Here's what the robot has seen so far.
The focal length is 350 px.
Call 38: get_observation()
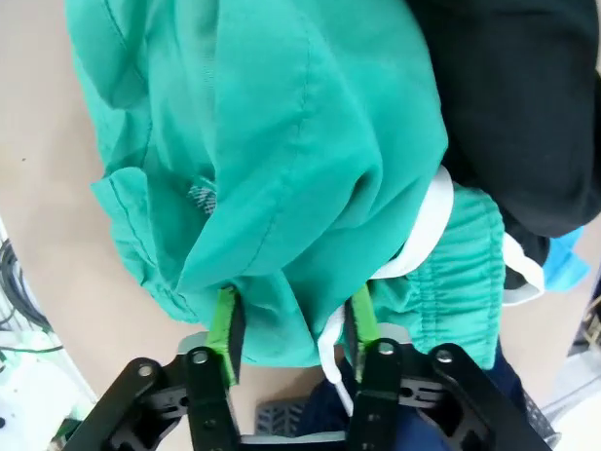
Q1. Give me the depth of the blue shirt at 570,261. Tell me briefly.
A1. That's 0.231 meters.

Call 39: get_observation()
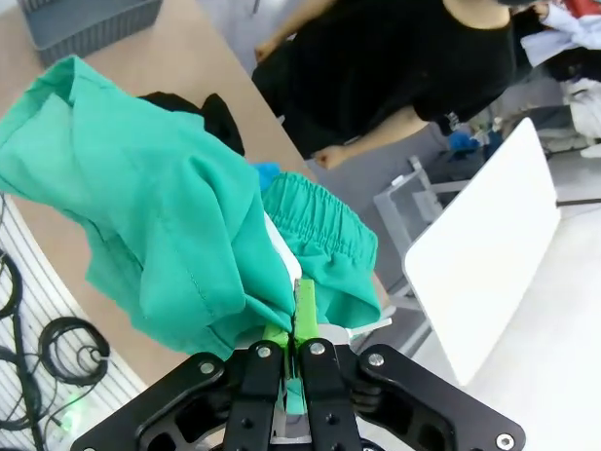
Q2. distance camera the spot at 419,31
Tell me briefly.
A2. The camera is 0.589 meters from the spot at 419,31.

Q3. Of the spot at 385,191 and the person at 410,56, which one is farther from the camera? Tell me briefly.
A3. The spot at 385,191 is further away.

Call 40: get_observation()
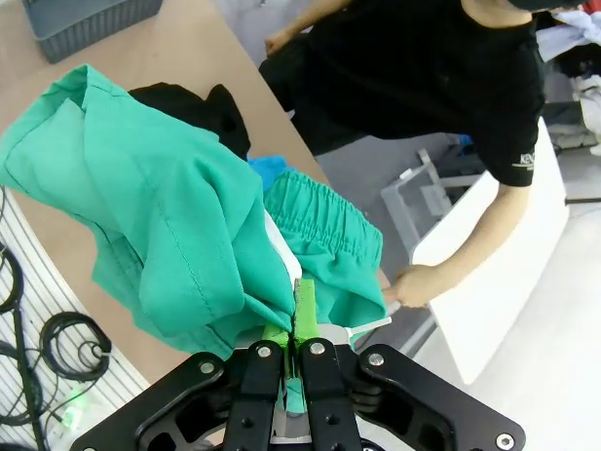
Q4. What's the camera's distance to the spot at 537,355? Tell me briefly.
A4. It's about 1.456 meters away.

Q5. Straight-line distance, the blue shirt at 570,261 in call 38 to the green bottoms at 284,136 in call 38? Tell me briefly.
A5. 0.269 meters

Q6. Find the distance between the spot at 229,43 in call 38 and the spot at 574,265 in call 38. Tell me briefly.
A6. Best guess: 0.296 meters.

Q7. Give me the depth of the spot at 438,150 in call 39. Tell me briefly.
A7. Approximately 2.377 meters.

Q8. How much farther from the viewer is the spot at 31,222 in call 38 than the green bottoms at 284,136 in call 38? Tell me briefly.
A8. Roughly 0.144 meters.

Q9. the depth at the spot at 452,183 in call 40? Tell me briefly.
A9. Around 2.125 meters.

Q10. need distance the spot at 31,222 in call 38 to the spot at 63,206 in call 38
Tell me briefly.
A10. They're about 0.043 meters apart.

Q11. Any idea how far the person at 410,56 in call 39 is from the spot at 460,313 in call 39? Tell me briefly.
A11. 0.774 meters or so.

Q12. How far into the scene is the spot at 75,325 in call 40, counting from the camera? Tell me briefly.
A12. I'd estimate 0.688 meters.

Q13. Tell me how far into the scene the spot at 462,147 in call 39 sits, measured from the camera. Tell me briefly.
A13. Close to 2.495 meters.

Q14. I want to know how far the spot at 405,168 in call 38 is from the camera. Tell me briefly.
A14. Looks like 0.104 meters.

